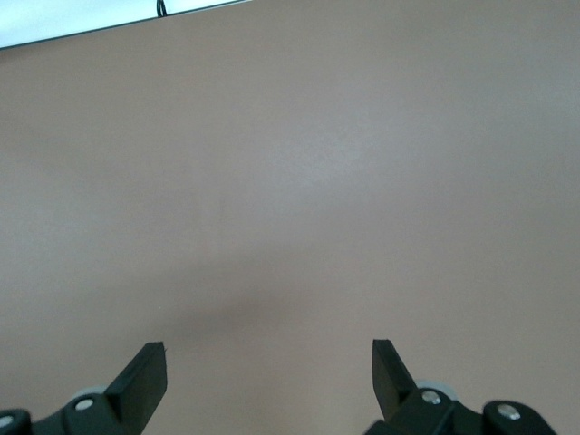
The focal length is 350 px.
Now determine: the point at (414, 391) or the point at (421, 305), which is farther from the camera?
the point at (421, 305)
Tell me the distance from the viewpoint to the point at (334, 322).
65 cm
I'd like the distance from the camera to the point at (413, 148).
63 cm
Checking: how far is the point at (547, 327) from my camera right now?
65 cm
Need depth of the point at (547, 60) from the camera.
62 cm
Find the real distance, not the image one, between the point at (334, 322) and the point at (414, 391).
56 cm
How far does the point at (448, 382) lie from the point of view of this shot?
66 cm
